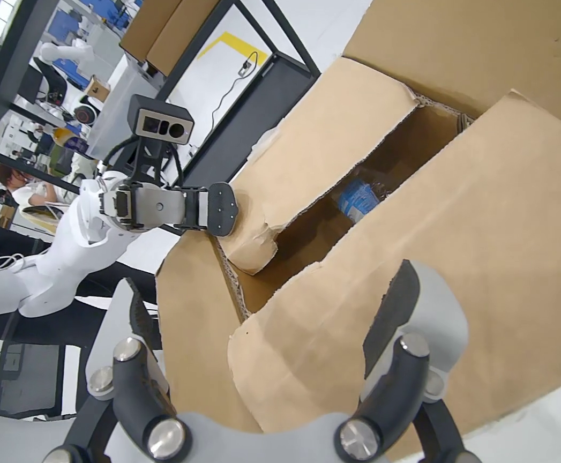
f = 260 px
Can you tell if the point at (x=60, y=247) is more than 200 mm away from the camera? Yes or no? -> Yes
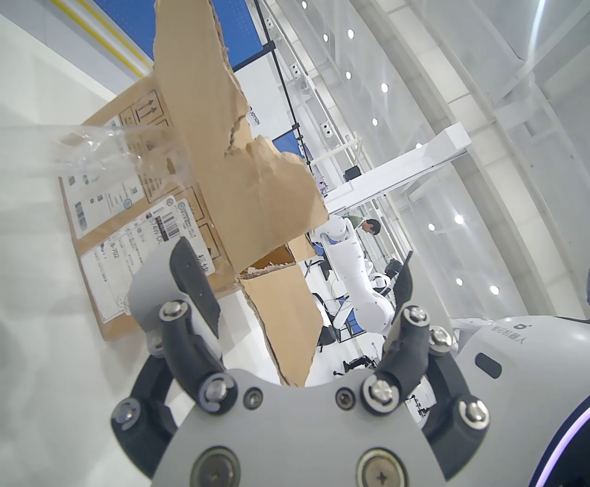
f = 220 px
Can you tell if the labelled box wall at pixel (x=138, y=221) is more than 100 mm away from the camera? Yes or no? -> Yes
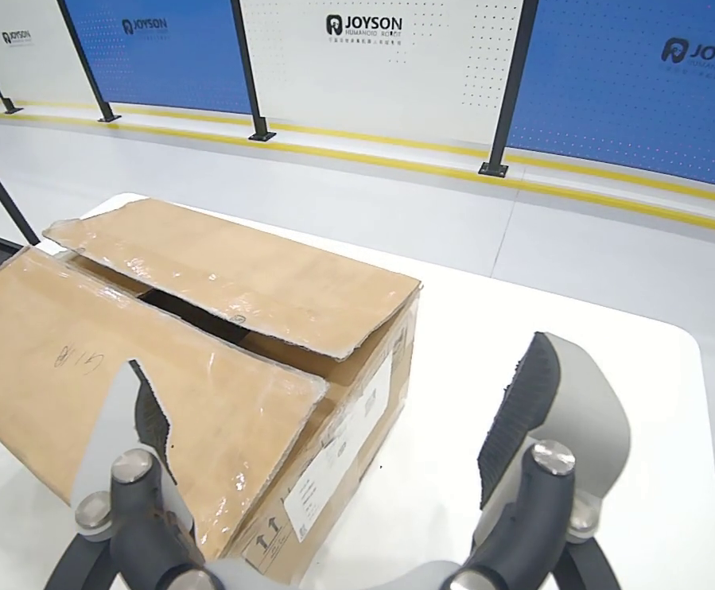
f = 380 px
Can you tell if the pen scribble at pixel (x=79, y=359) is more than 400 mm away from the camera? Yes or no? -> No
